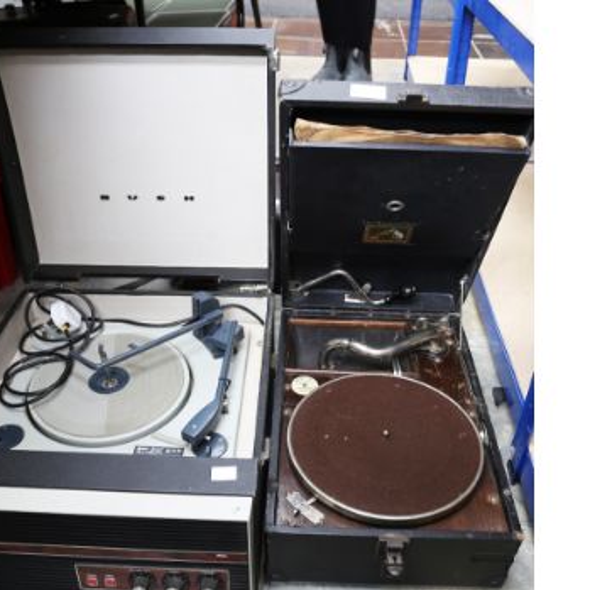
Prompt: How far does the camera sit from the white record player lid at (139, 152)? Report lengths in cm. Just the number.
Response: 136

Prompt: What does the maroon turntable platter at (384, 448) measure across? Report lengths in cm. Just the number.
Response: 22

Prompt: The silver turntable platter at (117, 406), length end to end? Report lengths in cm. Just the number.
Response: 20

